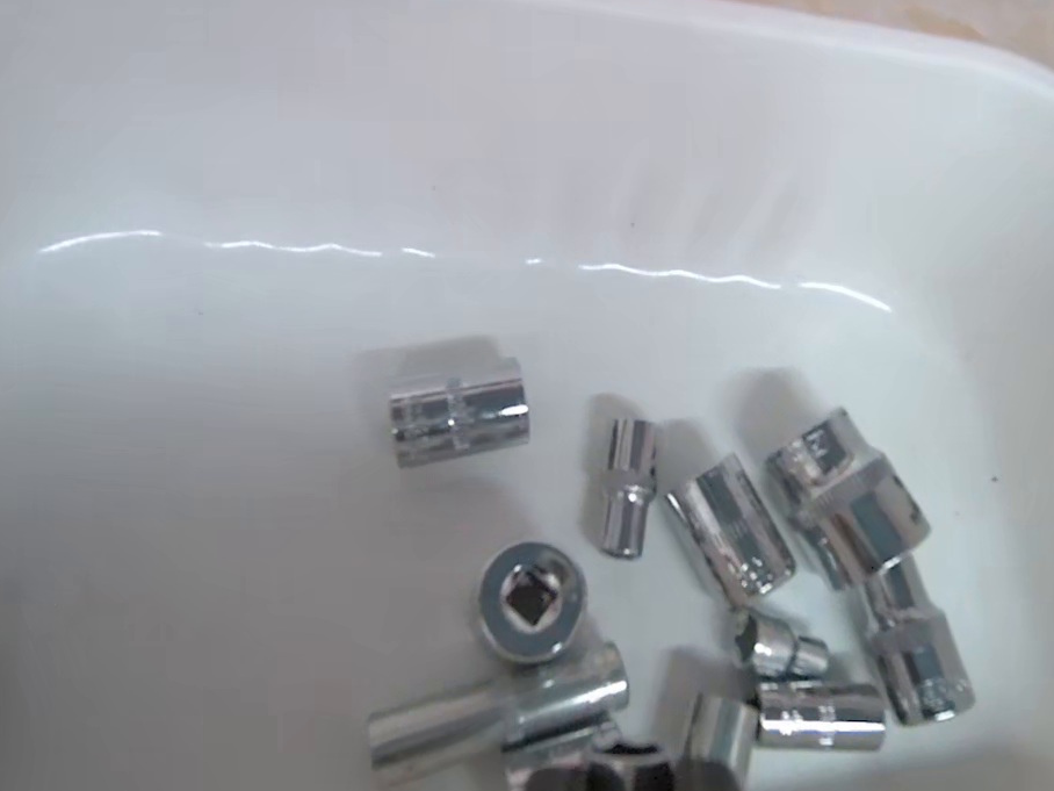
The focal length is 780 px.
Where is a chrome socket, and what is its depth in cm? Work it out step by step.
Pixel: (856, 513)
Edge pixels: (799, 530), (892, 468)
Span in pixels = sqrt((892 - 799)^2 + (530 - 468)^2) = 112 px
Physical span: about 2.2 cm
Distance = focal length * physical span / span in pixels = 780 * 2.2 / 112 = 15.3 cm
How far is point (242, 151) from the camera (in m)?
0.14
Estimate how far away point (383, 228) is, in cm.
16.2
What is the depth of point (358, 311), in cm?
16.3
